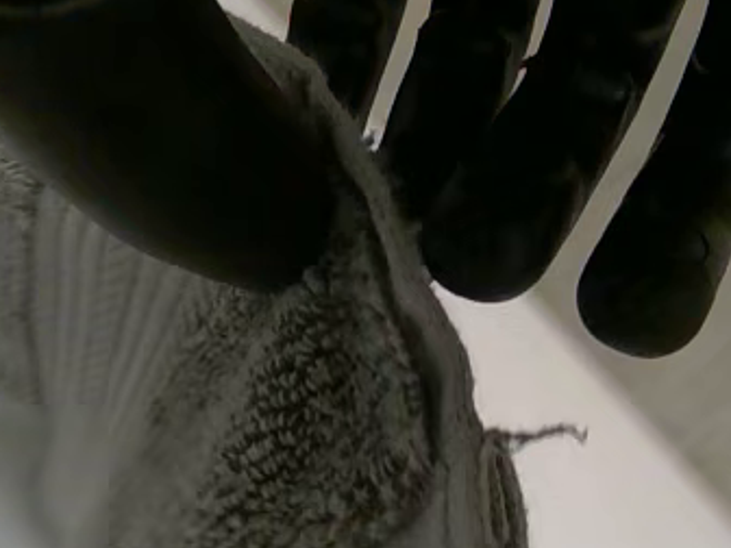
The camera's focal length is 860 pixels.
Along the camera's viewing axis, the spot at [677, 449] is 27.8 inches out.
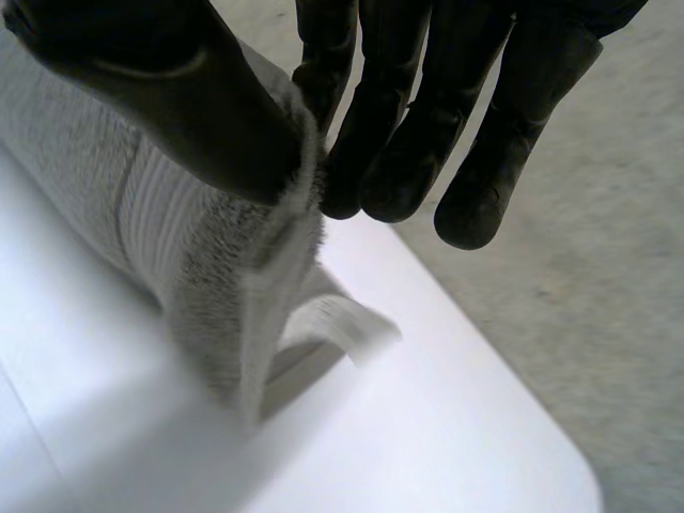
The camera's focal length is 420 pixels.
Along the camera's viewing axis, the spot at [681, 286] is 19.9 inches out.
